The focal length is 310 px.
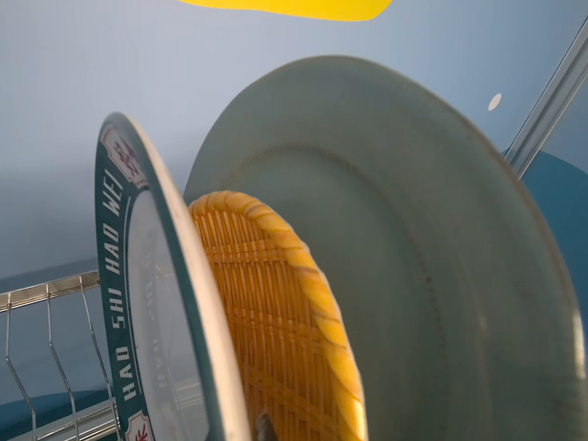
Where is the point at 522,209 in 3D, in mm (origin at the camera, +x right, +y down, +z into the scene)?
(52, -2, 83)

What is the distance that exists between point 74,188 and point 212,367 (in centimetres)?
25.2

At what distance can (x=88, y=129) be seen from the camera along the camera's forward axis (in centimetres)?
22.3

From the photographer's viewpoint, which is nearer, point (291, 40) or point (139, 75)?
point (139, 75)

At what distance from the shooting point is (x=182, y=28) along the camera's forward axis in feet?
0.778

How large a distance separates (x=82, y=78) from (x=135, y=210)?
0.138 m

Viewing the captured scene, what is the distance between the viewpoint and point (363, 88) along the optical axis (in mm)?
106

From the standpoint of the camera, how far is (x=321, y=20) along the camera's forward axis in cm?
31.1

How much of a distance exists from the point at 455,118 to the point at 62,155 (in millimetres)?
259

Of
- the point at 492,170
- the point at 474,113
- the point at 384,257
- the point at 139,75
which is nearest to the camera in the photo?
the point at 492,170

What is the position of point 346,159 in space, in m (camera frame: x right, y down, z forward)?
(0.017, -0.019, 0.116)

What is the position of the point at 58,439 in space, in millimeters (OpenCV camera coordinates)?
(-277, 241, 294)

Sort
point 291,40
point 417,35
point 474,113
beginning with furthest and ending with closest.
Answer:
point 474,113, point 417,35, point 291,40

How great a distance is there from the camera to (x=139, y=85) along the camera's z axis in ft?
0.767

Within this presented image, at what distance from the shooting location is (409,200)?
99mm

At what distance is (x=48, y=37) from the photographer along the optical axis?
187mm

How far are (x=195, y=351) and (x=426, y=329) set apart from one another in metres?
0.073

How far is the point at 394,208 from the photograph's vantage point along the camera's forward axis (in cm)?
10.5

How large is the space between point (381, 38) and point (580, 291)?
0.636m

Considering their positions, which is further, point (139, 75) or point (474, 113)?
point (474, 113)

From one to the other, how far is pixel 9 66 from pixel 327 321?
0.248m

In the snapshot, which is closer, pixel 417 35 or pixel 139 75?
pixel 139 75

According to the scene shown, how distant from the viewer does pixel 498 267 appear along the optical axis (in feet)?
0.281
